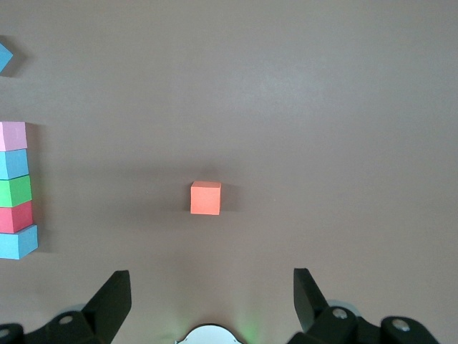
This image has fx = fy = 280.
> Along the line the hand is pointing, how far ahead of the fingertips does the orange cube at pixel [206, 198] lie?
42 cm
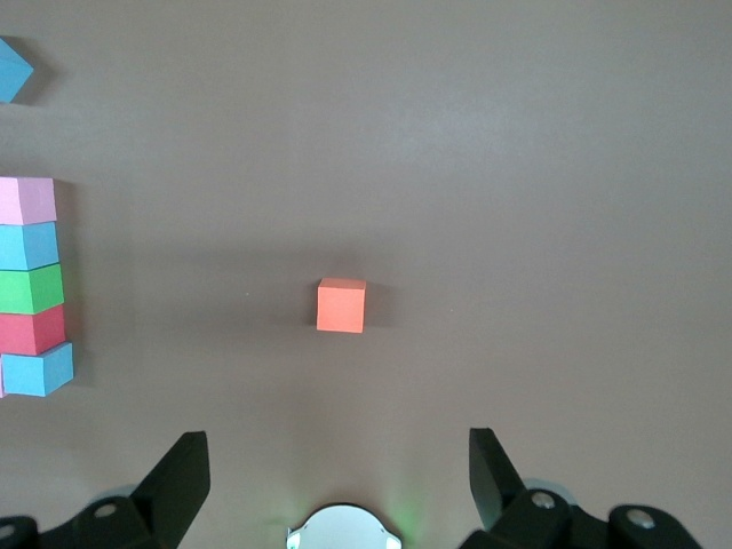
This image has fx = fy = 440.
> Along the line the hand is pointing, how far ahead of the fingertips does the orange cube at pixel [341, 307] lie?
42 cm
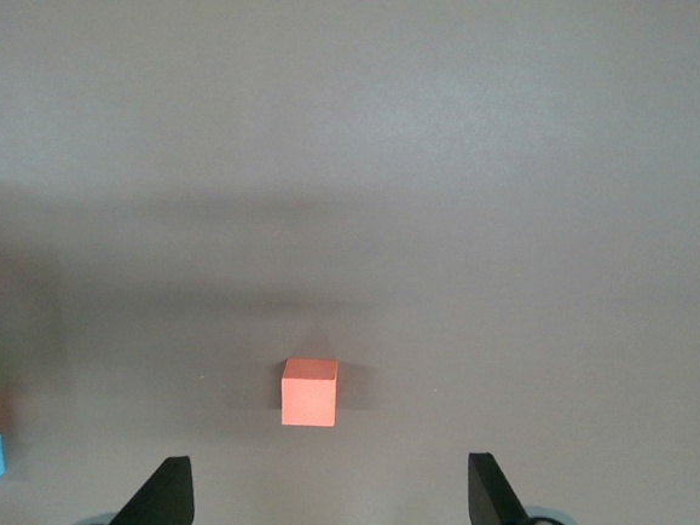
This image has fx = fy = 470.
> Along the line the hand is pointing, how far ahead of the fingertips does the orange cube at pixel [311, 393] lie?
37 cm
